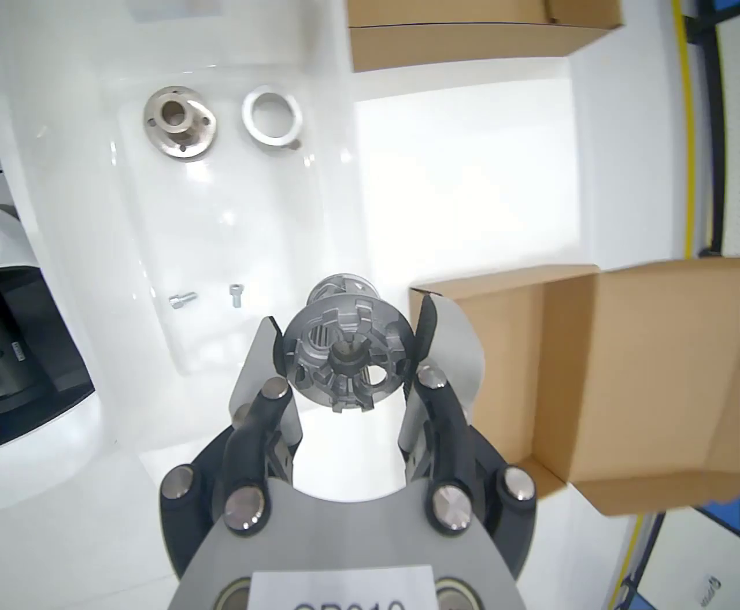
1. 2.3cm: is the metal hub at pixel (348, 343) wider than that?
yep
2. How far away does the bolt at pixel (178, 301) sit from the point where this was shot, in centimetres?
~25.6cm
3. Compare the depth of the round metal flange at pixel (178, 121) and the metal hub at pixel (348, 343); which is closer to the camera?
the metal hub
